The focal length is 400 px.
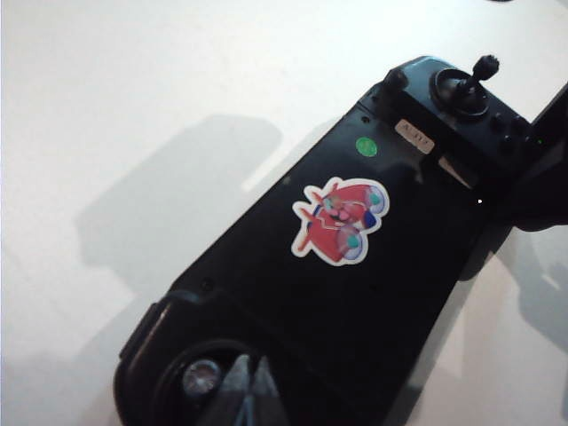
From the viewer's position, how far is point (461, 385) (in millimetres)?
177

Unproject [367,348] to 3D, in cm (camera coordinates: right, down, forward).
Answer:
(2.6, 4.6, 13.7)

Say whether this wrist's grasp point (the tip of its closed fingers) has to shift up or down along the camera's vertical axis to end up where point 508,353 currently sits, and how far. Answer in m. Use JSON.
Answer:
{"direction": "down", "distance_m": 0.028}

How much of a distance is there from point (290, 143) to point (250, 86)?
0.124 ft

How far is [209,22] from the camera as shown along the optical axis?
0.719 ft

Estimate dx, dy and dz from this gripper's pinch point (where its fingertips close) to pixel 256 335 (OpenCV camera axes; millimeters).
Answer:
(-2, -1, 29)

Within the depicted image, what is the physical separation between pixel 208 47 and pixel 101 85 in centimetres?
5.9

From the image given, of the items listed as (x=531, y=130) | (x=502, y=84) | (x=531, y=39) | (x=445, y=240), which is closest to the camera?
(x=445, y=240)

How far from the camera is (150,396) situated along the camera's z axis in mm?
106

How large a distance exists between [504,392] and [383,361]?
0.09m

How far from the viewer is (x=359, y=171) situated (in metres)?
0.17

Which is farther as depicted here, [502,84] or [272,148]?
[502,84]

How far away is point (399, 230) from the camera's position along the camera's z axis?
0.540 feet

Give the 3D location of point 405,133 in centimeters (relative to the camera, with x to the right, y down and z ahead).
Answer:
(5.3, -3.8, 19.0)

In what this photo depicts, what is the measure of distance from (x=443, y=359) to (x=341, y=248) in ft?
0.25

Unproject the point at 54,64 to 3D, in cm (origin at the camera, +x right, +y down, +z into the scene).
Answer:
(-10.5, -6.7, 18.0)

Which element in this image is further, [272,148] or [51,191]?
[272,148]

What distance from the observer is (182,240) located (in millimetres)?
164

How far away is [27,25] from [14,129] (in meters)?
0.06

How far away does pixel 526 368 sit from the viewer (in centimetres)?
19.1

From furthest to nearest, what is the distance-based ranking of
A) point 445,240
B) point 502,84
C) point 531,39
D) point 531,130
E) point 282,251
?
point 531,39
point 502,84
point 531,130
point 445,240
point 282,251

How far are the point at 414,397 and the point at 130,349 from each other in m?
0.12

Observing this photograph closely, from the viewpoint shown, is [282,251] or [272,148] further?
[272,148]

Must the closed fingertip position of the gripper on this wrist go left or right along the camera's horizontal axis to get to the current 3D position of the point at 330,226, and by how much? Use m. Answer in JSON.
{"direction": "right", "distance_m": 0.024}

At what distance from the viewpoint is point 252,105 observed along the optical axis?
20.5cm

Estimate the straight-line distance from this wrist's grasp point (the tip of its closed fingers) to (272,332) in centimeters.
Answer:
3.3

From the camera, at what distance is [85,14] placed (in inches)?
7.72
